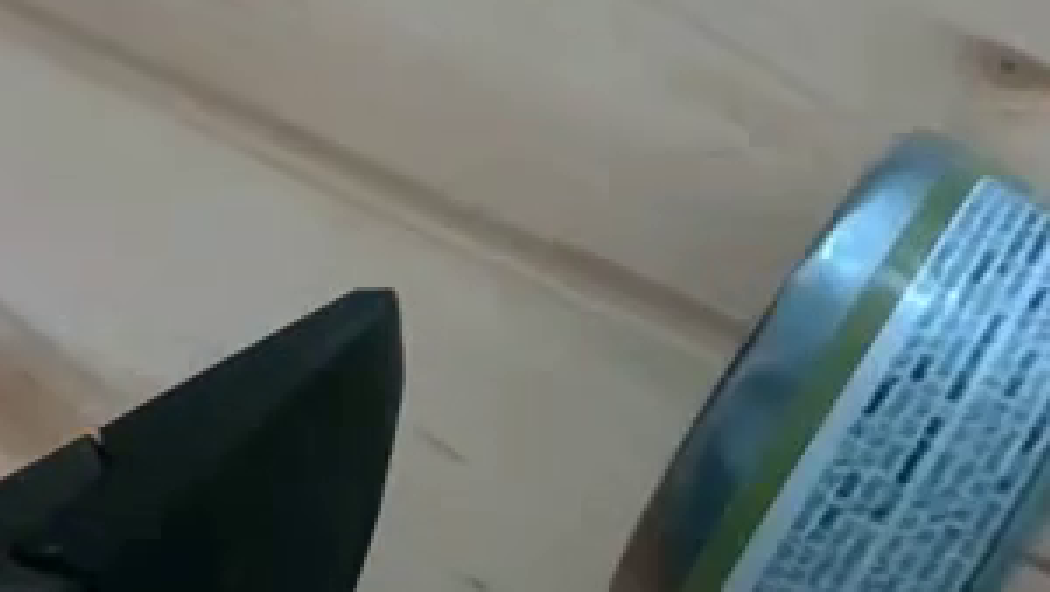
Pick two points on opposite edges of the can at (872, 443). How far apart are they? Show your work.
Actual size ~ 3.7 cm
Endpoints: (735, 353), (1030, 547)
Size in pixels = sqrt((1030 - 735)**2 + (547 - 353)**2) = 353 px
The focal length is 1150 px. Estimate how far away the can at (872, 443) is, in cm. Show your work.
Depth = focal length * actual size / size in pixels = 1150 * 3.7 / 353 = 12.1 cm
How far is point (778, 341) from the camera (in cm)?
12.9
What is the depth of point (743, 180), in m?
0.218
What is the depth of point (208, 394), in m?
0.082
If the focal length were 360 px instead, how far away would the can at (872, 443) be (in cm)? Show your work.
Depth = focal length * actual size / size in pixels = 360 * 3.7 / 353 = 3.8 cm
